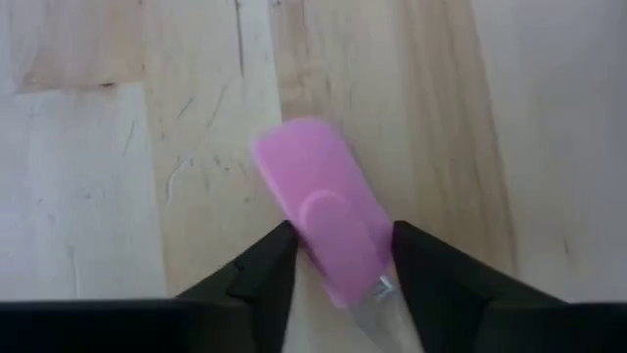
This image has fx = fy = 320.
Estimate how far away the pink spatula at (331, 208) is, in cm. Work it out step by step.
Actual span ≈ 6.0 cm
Edges: (284, 123), (374, 284)
Apparent span = √((374 - 284)² + (284 - 123)²) = 184 px
Depth = focal length · actual span / apparent span = 320 · 6.0 / 184 = 10.4 cm
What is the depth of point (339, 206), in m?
0.099
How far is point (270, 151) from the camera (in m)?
0.101
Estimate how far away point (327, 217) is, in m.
0.099
